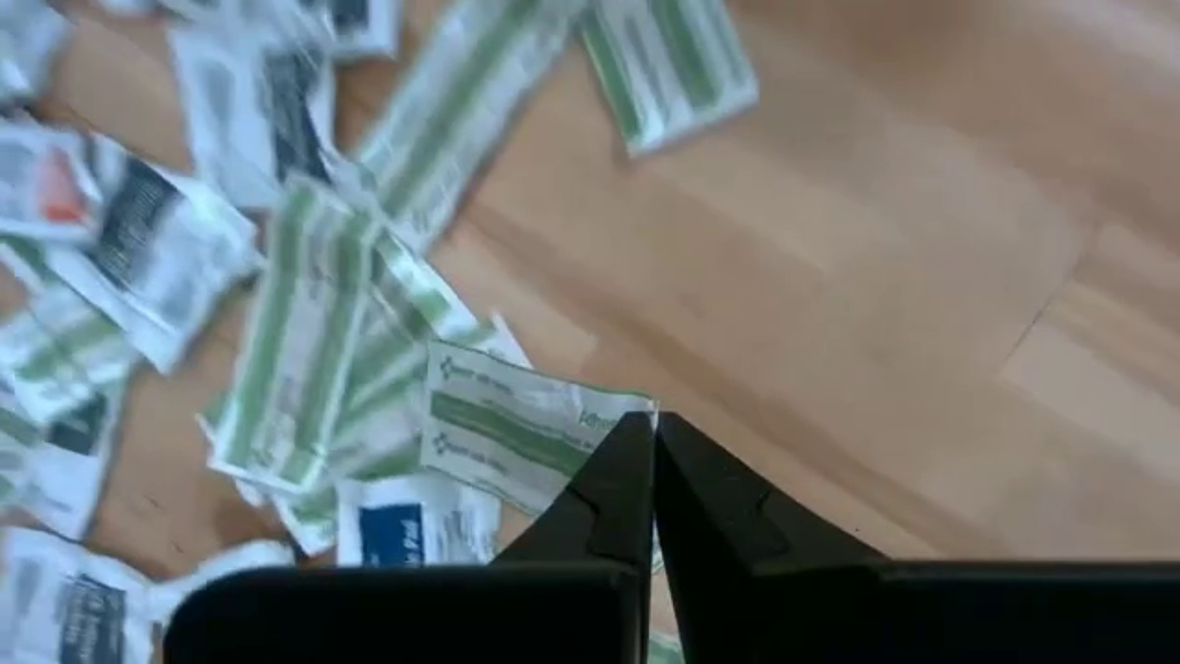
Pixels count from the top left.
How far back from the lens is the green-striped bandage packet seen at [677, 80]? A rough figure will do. 15 cm
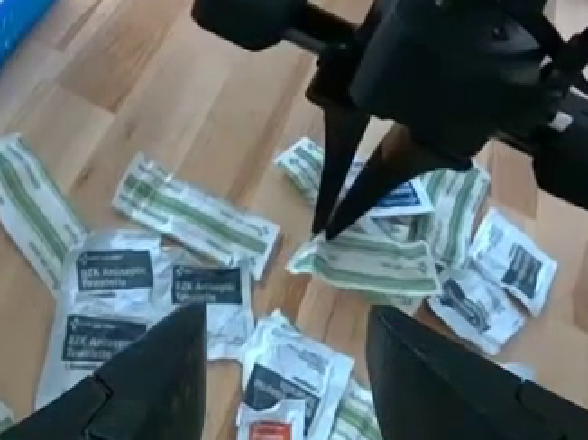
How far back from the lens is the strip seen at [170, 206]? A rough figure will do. 30 cm
